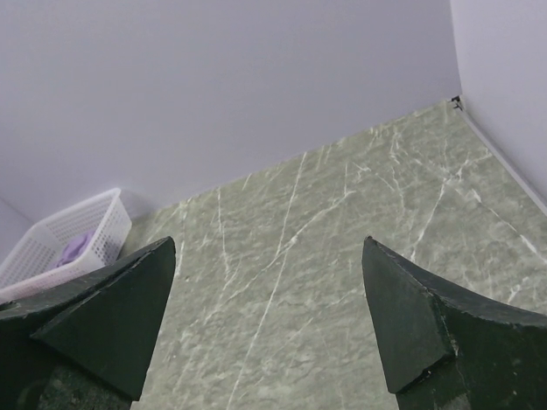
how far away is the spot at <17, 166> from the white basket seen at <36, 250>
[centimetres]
24.4 cm

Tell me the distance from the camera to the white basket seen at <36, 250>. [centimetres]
97.5 cm

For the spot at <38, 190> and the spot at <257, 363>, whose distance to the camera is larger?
the spot at <38, 190>

